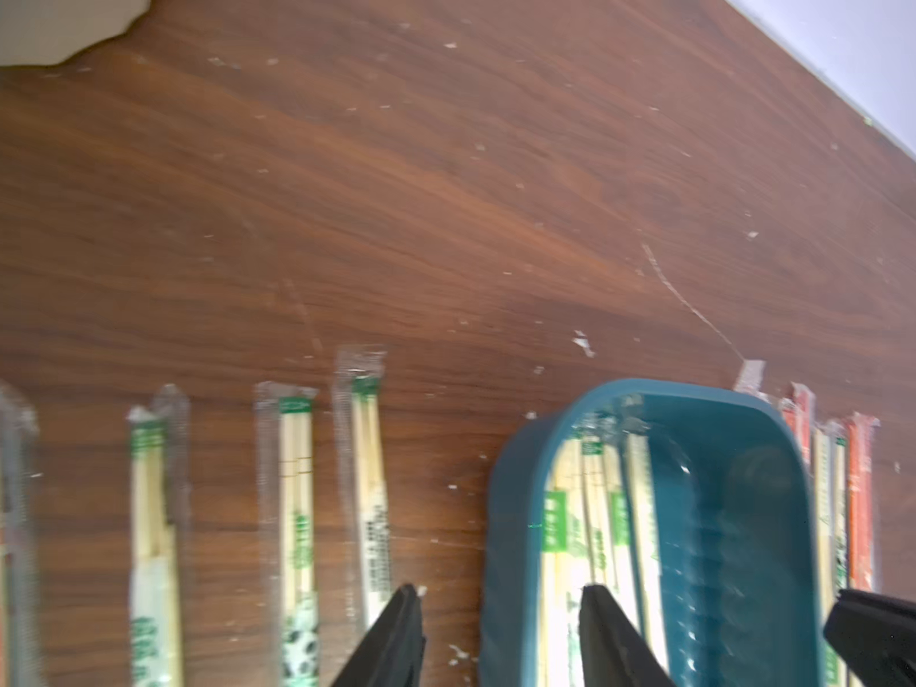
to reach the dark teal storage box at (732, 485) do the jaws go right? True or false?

True

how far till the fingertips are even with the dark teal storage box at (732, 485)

About 108 mm

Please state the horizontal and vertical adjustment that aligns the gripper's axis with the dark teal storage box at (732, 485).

135 mm right, 67 mm down

